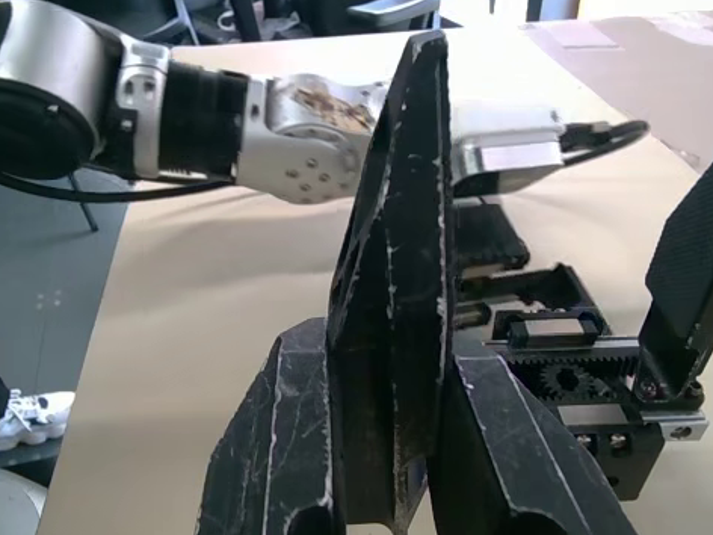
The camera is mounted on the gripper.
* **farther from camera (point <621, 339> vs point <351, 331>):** point <621, 339>
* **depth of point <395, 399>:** 2.9 in
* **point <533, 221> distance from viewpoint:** 14.4 in
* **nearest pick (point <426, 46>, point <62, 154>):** point <426, 46>
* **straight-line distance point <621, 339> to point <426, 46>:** 5.5 in
